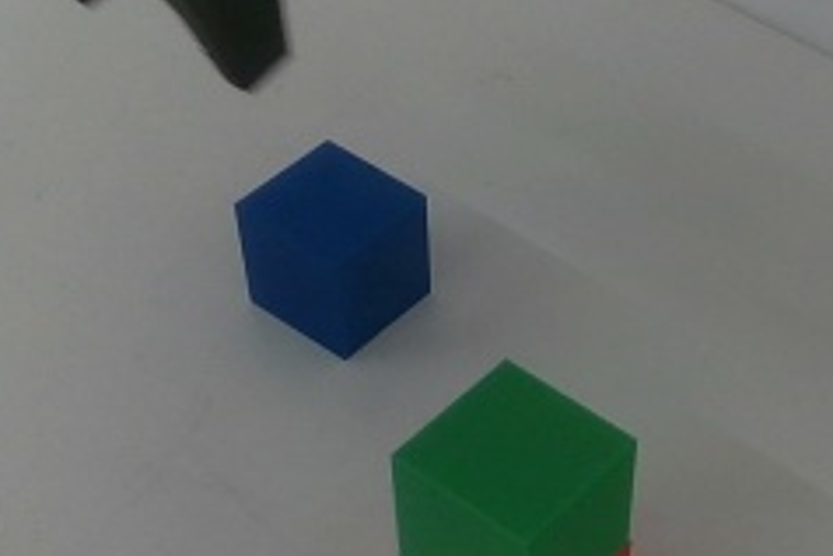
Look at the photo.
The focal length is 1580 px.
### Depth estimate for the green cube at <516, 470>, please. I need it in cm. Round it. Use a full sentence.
The distance from the camera to the green cube at <516, 470> is 45 cm.

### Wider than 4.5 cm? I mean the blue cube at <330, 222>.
Yes.

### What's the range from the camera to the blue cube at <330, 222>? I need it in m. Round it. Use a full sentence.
The distance between the lens and the blue cube at <330, 222> is 0.58 m.

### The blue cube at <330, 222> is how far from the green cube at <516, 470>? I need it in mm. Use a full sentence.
The distance from the green cube at <516, 470> to the blue cube at <330, 222> is 174 mm.

